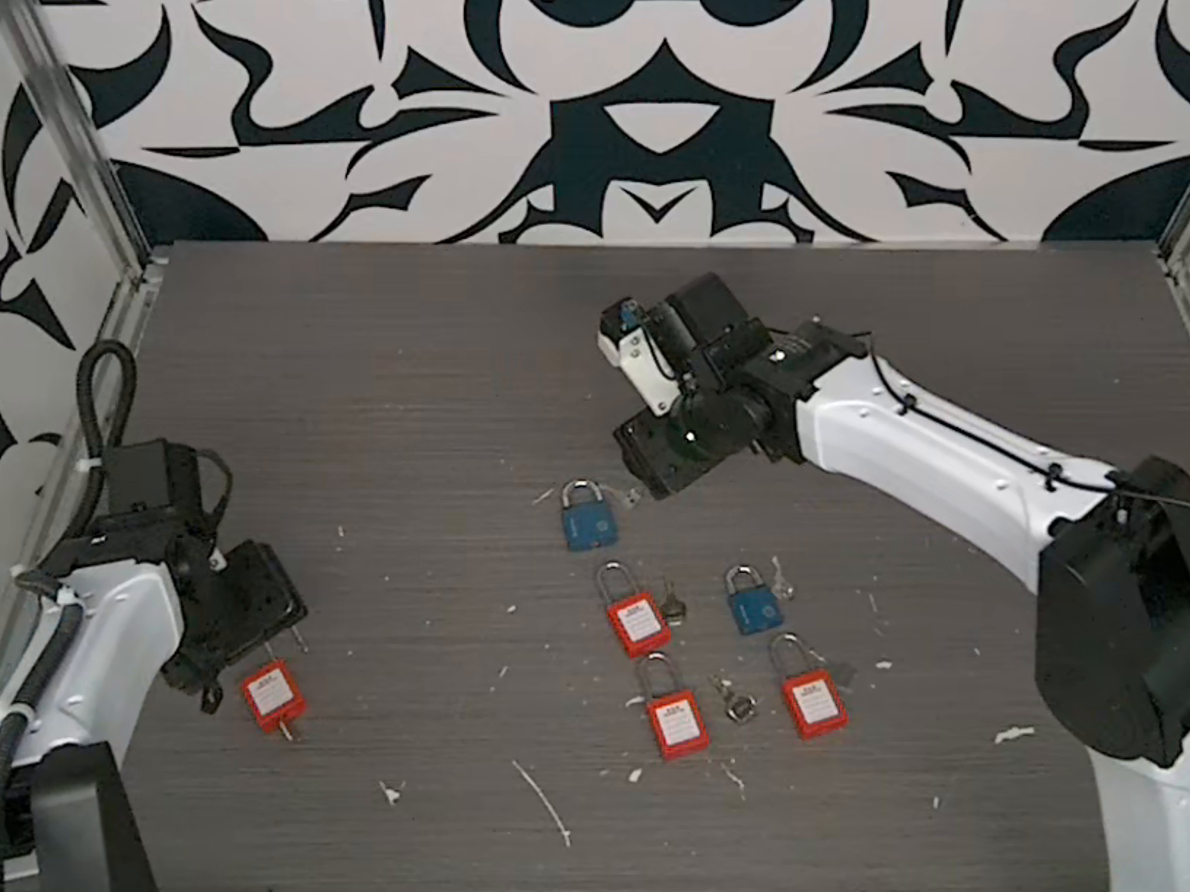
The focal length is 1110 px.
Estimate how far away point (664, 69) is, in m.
1.117
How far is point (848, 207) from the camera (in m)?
1.255
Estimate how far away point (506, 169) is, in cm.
121.1
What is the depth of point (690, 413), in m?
0.805
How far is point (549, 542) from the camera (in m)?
1.023
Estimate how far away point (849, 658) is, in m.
0.934
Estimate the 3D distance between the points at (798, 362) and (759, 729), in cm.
36.1
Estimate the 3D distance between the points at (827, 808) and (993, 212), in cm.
70.5
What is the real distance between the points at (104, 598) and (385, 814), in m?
0.370
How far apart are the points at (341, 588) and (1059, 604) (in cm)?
67.2
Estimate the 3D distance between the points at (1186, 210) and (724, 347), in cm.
77.4
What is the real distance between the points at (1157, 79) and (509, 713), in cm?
89.1
